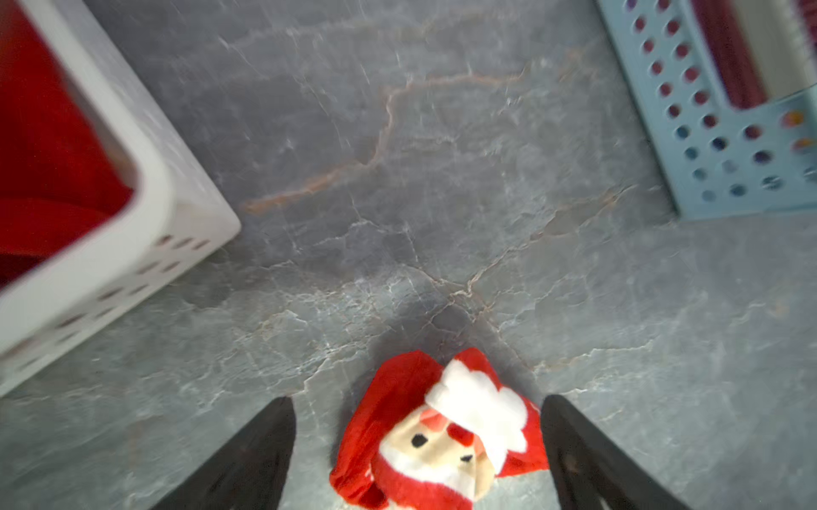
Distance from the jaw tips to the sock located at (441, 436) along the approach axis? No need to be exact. Roughly 0.02m
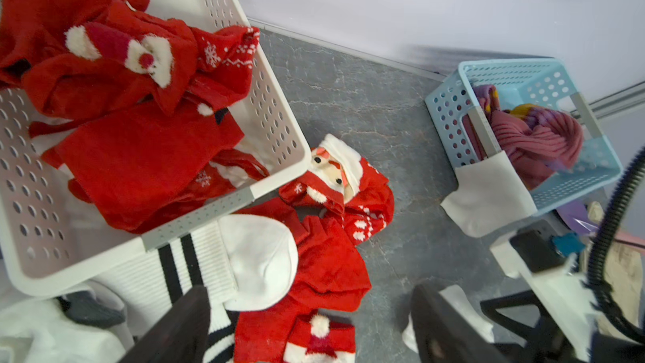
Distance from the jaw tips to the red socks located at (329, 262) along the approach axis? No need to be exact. Roughly 0.13m
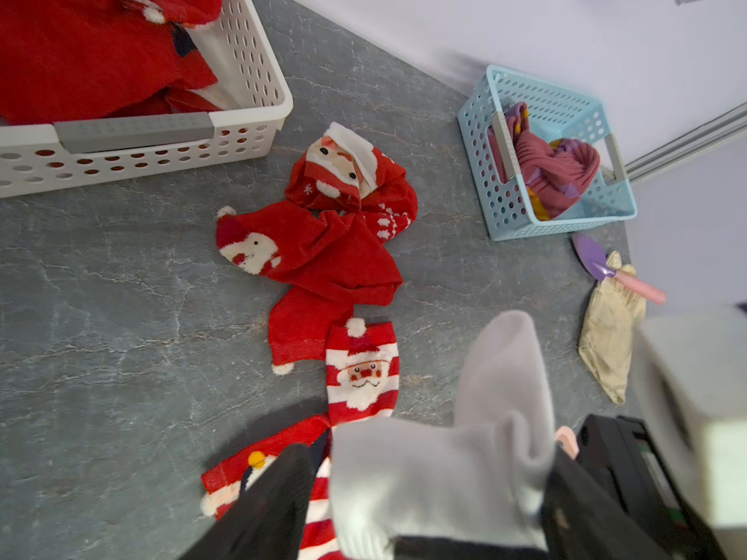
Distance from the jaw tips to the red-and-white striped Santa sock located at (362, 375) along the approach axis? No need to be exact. Roughly 0.18m
